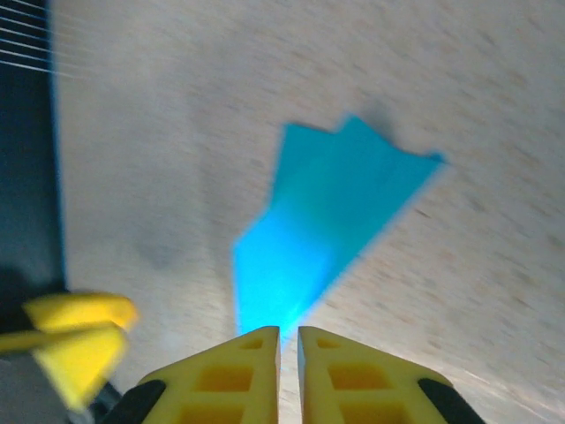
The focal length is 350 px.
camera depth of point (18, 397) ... 15.6 centimeters
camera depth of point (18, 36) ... 60.4 centimeters
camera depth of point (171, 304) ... 31.4 centimeters
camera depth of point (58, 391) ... 16.2 centimeters
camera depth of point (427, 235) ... 14.3 centimeters
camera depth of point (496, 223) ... 12.5 centimeters
